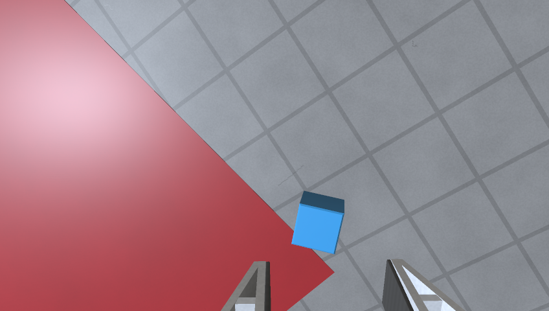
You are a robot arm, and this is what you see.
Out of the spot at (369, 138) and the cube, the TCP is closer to the cube.
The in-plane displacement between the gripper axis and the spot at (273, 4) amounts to 1cm to the left and 6cm up.
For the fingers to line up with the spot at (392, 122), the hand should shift 5cm to the right.
